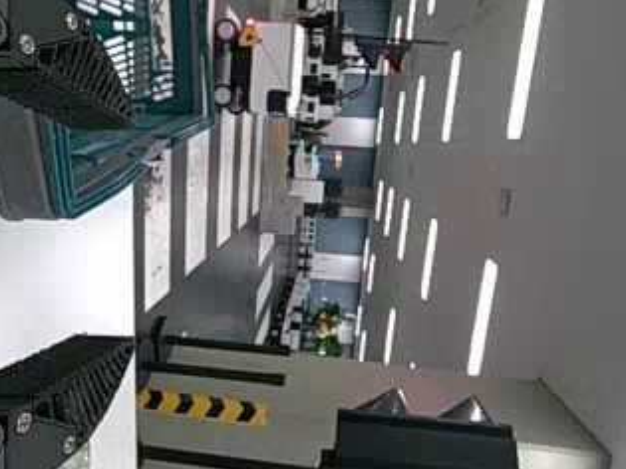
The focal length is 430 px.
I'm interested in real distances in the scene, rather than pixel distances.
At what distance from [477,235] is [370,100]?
7.531 metres

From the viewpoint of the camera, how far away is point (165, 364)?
248.6cm

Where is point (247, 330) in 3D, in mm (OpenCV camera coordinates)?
(-1008, 1474, 6547)

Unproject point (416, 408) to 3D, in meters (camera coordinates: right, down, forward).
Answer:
(0.633, 1.075, 2.700)

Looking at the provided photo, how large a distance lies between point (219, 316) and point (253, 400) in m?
2.044

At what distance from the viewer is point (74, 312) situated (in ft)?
1.714

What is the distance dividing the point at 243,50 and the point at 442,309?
13.420 ft

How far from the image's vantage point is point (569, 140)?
313.2cm

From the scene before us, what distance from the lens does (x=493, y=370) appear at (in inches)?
157.05

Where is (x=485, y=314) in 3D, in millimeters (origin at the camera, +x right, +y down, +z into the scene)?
(1657, 776, 4253)

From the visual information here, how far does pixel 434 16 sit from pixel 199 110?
8443mm

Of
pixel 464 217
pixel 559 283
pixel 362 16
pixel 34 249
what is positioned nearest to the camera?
pixel 34 249

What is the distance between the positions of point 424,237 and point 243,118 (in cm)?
369.2

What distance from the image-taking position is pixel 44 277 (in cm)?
45.7

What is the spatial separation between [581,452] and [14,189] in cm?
298.7

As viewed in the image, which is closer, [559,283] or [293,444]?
[293,444]

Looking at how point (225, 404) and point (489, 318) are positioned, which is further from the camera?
point (489, 318)

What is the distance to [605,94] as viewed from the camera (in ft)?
9.126

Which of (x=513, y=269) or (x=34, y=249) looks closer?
(x=34, y=249)

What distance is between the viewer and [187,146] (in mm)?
3056

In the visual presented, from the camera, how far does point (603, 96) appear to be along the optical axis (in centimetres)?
279.5

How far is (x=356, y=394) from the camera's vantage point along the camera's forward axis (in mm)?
2785

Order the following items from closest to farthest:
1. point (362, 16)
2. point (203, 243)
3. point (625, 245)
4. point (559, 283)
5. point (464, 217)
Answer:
1. point (625, 245)
2. point (559, 283)
3. point (203, 243)
4. point (464, 217)
5. point (362, 16)
